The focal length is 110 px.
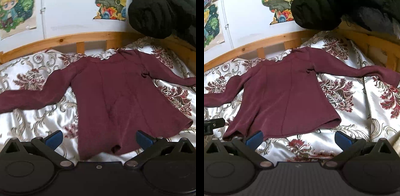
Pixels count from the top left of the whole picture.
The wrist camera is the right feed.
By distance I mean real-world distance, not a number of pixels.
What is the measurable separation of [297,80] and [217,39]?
0.705 metres

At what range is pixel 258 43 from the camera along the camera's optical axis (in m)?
0.631

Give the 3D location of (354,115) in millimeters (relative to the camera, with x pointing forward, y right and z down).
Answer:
(300, 156, 49)

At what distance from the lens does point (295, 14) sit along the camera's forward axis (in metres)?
0.437

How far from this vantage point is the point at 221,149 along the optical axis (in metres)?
0.057

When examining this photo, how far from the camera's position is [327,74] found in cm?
46.0

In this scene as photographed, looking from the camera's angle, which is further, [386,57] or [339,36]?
[339,36]

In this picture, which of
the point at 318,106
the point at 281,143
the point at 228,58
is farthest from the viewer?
the point at 228,58

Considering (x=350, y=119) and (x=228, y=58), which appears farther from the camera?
(x=228, y=58)

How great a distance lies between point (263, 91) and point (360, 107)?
37.5 cm

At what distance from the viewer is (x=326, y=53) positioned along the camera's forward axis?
51.1 centimetres

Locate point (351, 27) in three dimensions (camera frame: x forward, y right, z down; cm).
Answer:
(51.0, 28.5, -41.1)

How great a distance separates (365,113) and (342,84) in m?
0.138

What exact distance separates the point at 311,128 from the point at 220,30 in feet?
2.853

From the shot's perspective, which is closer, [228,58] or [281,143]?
[281,143]

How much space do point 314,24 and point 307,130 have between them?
1.541ft

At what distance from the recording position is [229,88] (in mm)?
470

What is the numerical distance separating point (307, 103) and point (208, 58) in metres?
0.852

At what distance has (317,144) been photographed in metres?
0.248

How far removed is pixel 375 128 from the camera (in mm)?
214

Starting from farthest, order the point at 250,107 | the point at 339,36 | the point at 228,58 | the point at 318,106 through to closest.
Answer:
1. the point at 228,58
2. the point at 339,36
3. the point at 250,107
4. the point at 318,106

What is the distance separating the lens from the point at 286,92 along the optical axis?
1.414 ft

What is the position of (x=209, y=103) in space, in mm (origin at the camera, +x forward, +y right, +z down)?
(397, -442, 16)
